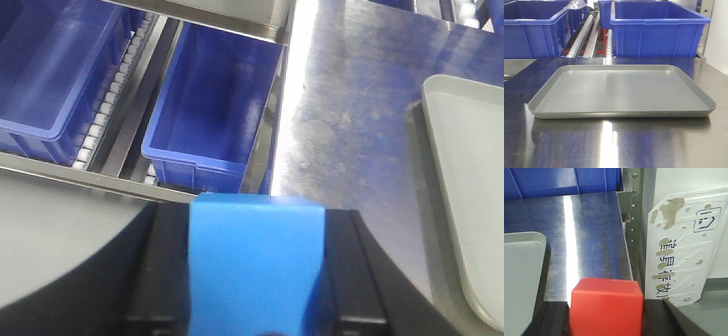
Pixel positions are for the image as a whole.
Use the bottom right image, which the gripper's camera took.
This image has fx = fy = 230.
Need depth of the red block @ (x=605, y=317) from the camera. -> About 10.0 cm
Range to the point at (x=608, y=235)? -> About 41.4 cm
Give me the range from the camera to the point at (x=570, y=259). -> About 37.7 cm
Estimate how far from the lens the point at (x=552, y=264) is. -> About 37.1 cm
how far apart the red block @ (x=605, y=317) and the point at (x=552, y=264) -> About 28.8 cm
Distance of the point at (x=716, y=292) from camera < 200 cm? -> Yes
